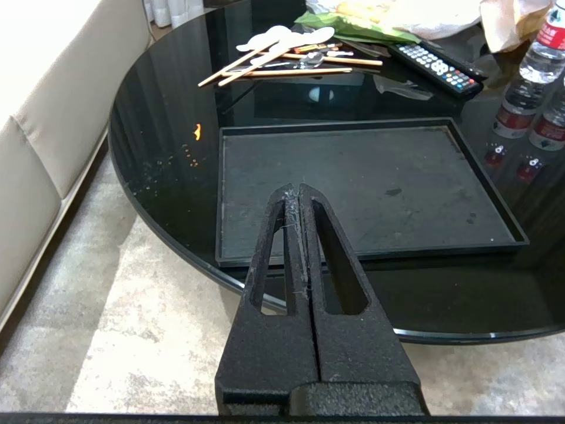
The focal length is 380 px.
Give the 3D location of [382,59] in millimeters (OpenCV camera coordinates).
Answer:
(199, -306, 777)

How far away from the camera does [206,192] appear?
523 millimetres

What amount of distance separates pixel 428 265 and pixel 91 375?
73.0cm

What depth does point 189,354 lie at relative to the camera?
32.37 inches

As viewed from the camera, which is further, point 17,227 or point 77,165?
point 77,165

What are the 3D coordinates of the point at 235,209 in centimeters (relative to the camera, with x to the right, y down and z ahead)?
(-6.3, -0.2, 49.6)

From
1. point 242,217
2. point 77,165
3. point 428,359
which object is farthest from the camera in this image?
point 77,165

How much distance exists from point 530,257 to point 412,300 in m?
0.163

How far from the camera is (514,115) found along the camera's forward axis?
25.72 inches

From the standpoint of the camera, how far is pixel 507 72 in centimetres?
74.7

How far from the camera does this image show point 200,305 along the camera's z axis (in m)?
0.901

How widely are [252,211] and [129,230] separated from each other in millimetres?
683

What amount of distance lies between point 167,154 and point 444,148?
41.9 centimetres

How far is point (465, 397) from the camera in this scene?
773 millimetres

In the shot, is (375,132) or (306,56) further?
(306,56)

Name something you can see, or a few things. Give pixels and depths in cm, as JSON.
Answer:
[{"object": "tray", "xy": [357, 182], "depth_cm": 53.1}]

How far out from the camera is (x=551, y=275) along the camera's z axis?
1.455 ft

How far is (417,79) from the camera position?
0.730 meters
